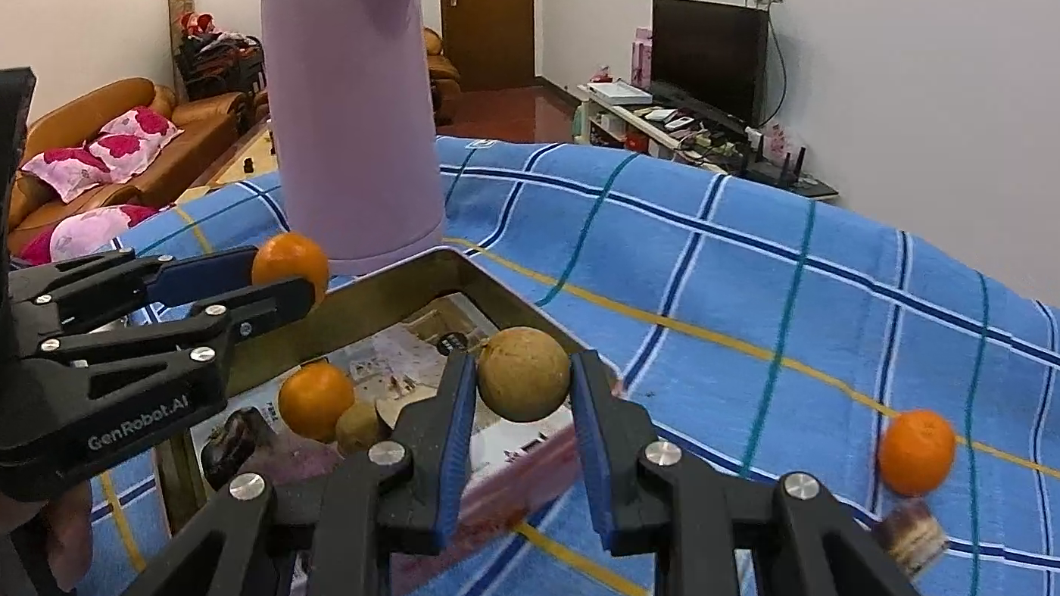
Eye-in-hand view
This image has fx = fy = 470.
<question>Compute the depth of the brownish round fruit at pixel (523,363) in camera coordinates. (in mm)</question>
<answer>111 millimetres</answer>
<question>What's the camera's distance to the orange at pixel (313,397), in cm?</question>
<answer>20 centimetres</answer>
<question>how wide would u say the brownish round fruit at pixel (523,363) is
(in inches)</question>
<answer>1 inch</answer>
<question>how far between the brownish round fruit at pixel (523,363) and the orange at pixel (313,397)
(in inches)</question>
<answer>5 inches</answer>
